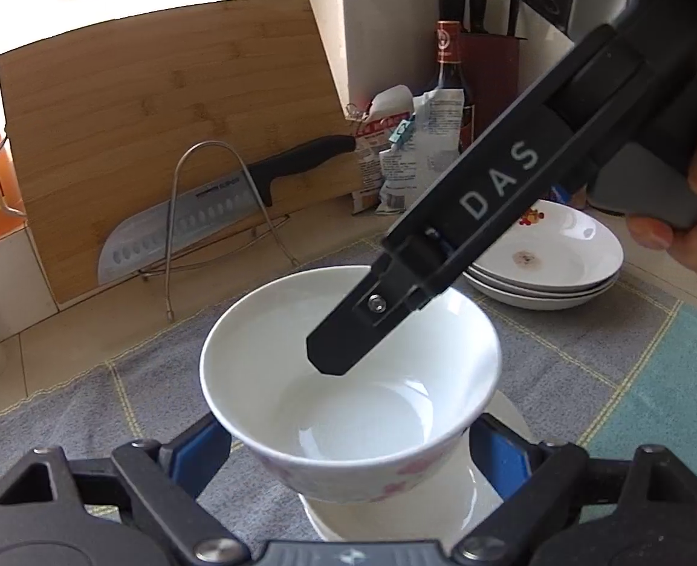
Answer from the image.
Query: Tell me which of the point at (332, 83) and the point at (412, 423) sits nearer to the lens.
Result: the point at (412, 423)
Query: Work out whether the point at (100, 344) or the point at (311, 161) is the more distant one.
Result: the point at (311, 161)
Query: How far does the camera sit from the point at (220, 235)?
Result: 424mm
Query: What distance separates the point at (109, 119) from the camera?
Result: 352mm
